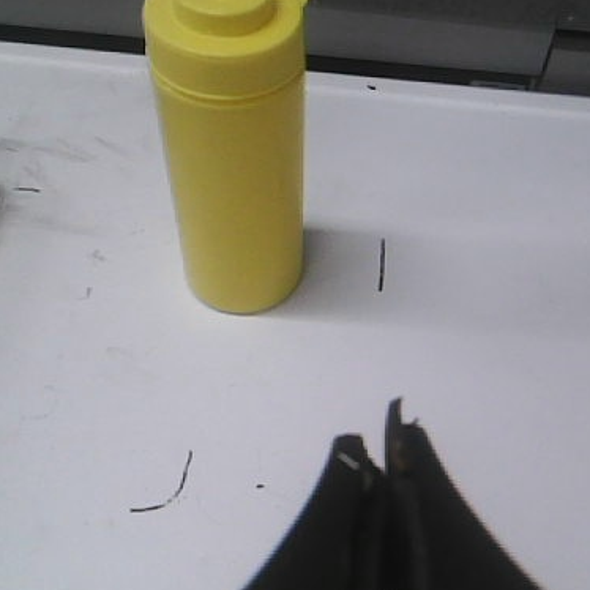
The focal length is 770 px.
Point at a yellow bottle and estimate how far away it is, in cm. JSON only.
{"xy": [223, 22], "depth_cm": 28.2}
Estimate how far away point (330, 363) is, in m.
0.39
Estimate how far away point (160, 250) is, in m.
0.43
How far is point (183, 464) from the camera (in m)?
0.35
